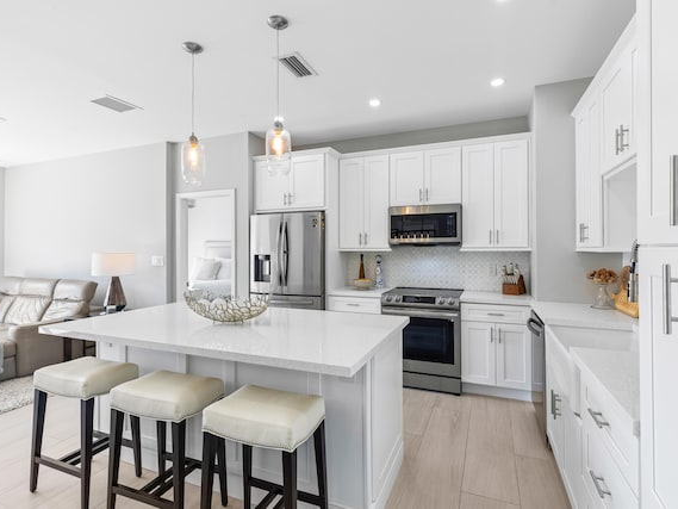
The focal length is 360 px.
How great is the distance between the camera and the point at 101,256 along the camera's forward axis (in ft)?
14.0

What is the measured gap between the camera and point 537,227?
3.12 m

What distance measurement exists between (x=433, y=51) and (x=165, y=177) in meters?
3.64

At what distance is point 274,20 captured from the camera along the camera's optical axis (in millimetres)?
2255

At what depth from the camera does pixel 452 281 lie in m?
4.06

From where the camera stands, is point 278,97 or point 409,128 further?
point 409,128

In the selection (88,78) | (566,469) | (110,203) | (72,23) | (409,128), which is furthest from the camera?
(110,203)

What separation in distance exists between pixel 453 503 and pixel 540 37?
9.78ft

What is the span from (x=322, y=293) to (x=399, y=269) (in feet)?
3.32

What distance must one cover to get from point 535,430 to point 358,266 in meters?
2.50

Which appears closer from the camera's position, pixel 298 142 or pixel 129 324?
pixel 129 324

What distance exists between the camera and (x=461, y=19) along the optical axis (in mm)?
2261

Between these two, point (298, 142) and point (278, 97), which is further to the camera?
point (298, 142)

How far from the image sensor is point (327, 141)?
15.3 feet

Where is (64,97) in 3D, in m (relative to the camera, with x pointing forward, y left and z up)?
(3.38, 2.55, 1.46)

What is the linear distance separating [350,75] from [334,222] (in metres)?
1.62

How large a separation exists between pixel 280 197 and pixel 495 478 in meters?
3.36

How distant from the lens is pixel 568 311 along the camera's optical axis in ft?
8.40

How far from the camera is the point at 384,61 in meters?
2.76

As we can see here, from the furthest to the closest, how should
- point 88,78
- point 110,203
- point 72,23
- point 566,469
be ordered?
point 110,203 > point 88,78 > point 72,23 > point 566,469

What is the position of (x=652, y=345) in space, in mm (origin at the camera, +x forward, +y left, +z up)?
(953, -844, -244)

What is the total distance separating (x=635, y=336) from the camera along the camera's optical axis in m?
2.09

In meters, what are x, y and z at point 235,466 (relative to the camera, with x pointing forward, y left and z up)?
(2.00, 0.57, -1.18)
